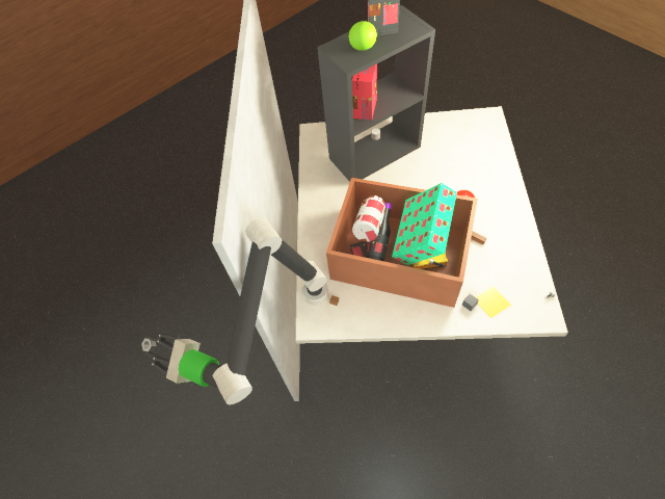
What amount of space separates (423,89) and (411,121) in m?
0.176

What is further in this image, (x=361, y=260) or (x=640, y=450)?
(x=640, y=450)

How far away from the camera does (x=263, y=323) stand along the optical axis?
139.0 cm

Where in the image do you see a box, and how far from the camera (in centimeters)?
(365, 93), 152.4 centimeters

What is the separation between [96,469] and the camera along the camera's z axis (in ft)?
6.520

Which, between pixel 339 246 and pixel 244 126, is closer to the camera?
pixel 244 126

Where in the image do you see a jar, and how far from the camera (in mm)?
[369,218], 1466 mm

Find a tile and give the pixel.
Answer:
[493, 301]

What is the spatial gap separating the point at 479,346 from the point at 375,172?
93.2 centimetres

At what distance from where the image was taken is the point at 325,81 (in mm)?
1534

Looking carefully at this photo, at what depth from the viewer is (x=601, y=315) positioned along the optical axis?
2.219m

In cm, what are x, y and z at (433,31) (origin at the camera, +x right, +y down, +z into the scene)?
(29.8, -64.5, 145.6)

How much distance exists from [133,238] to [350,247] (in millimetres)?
1521

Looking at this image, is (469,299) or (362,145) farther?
(362,145)

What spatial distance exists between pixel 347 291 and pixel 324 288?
80 mm

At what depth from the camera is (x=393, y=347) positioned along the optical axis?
2195mm

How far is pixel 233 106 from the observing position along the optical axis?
3.959 feet

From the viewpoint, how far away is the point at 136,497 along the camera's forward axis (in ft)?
6.310

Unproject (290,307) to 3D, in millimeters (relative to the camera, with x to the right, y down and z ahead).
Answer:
(-174, 238, 1976)

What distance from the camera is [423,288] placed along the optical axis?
4.840ft
